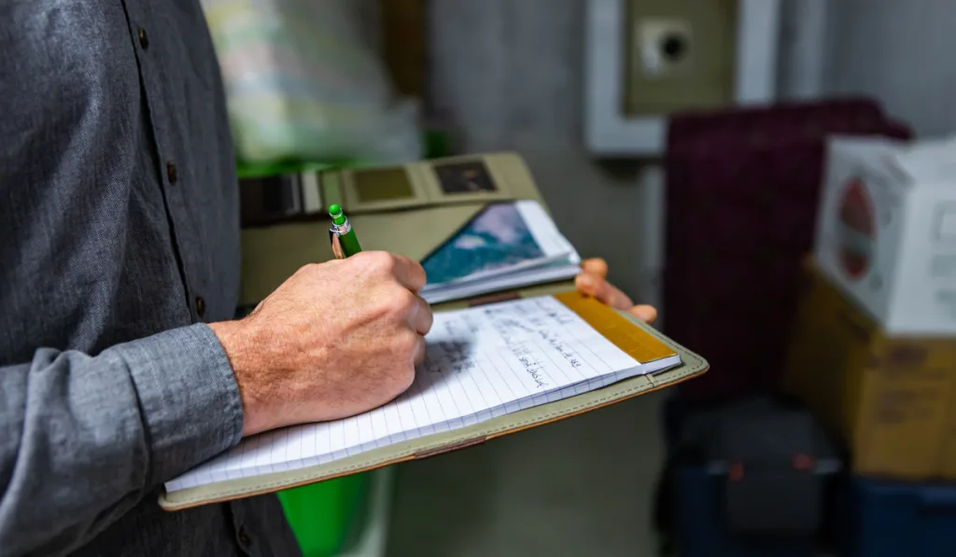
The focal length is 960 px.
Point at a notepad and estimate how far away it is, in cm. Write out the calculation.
Pixel: (460, 383)
Endpoints: (165, 486), (636, 326)
Apparent span = √((636 − 165)² + (486 − 326)²) = 497 px
Physical span ≈ 27.0 cm
Depth = focal length × physical span ÷ apparent span = 960 × 27.0 ÷ 497 = 52.2 cm
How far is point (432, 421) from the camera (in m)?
0.49
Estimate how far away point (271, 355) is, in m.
0.50
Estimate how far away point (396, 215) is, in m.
0.70
